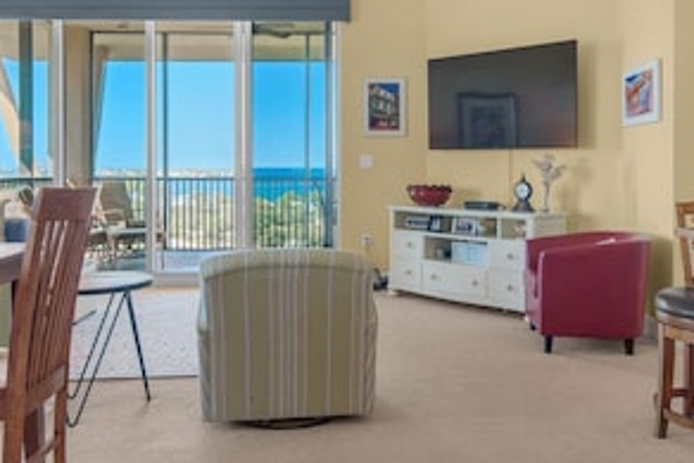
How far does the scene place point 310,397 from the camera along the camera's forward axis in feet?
10.5

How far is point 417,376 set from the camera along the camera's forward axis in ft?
13.1

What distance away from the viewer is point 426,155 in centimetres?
675

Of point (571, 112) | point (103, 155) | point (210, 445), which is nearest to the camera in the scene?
point (210, 445)

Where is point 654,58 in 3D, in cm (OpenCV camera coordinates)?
(192, -109, 469)

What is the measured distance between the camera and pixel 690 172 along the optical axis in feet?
14.7

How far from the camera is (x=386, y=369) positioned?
4.13 m

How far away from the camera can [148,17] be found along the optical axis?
6520 mm

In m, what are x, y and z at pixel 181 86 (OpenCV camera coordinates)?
(-1.54, -1.35, 6.92)

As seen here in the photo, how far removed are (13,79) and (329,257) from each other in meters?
5.02

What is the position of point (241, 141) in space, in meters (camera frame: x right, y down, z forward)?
(-0.97, -0.83, 6.87)

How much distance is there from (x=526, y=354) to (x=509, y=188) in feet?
6.69

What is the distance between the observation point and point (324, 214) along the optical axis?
23.0 feet

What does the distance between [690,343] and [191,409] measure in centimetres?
211

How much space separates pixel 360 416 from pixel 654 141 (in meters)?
2.73

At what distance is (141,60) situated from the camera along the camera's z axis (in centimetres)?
687

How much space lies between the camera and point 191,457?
9.52ft

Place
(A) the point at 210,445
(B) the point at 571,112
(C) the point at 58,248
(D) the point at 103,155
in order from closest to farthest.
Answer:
(C) the point at 58,248 → (A) the point at 210,445 → (B) the point at 571,112 → (D) the point at 103,155

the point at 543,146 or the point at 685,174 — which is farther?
the point at 543,146

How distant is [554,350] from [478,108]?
2.28 m

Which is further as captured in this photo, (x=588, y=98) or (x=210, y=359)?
(x=588, y=98)

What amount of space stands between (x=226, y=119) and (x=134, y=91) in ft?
2.97

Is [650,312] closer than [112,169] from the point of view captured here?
Yes
